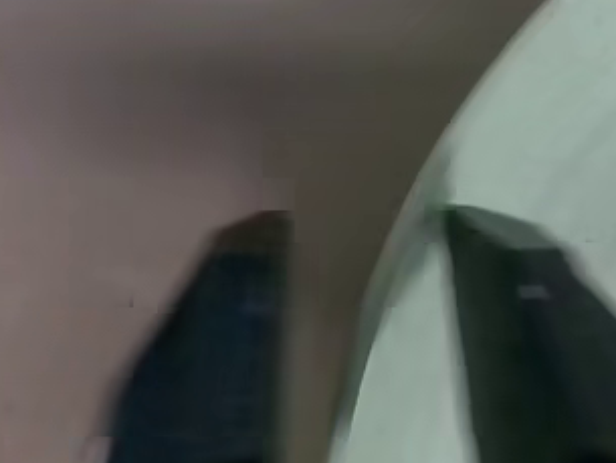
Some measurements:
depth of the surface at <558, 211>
Approx. 120 mm.
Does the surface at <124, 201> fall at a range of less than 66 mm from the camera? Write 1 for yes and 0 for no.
0
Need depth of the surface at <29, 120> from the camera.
Approx. 106 mm.
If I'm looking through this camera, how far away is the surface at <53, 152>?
Approx. 108 mm.
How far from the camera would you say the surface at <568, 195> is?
Approx. 120 mm.
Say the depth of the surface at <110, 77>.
Approx. 107 mm.
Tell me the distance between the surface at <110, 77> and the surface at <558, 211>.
Approx. 67 mm.
